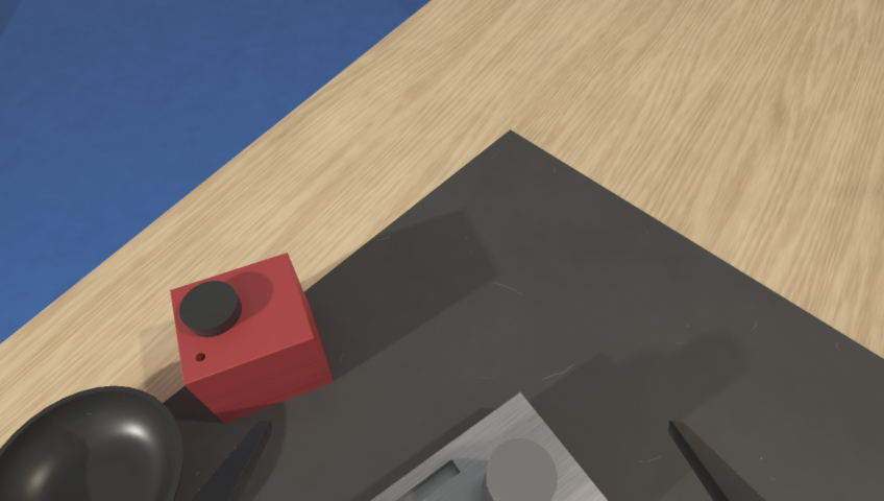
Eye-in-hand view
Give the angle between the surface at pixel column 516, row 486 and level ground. 0 deg
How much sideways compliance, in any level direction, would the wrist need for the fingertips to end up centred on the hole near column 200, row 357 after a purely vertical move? 5.8 inches
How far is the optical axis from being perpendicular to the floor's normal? 55 deg
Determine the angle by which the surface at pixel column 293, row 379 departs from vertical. 0 deg
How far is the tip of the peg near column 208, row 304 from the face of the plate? 0.3 inches
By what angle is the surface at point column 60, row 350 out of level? 0 deg
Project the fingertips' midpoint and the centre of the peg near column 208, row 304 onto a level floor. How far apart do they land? 6.3 inches
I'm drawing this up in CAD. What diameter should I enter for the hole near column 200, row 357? 0.2 inches
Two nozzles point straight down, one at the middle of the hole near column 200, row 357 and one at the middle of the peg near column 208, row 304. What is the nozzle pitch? 1.0 inches
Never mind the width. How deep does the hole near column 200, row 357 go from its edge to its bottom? 0.2 inches
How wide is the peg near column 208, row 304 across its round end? 1.2 inches
